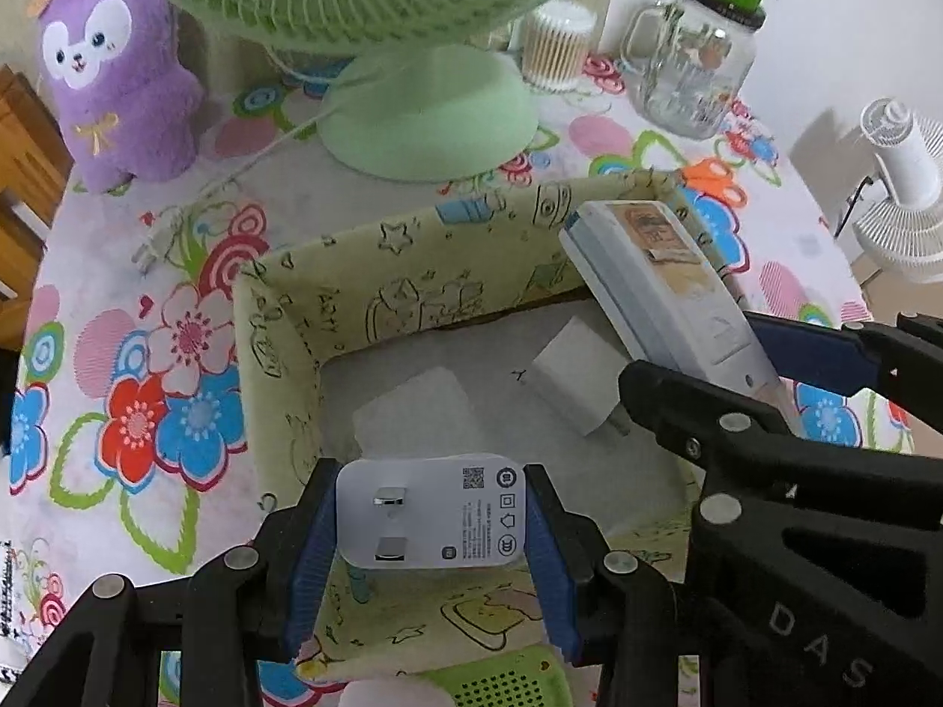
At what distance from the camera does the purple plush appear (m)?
0.220
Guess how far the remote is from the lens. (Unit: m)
0.112
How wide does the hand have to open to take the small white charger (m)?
0.045
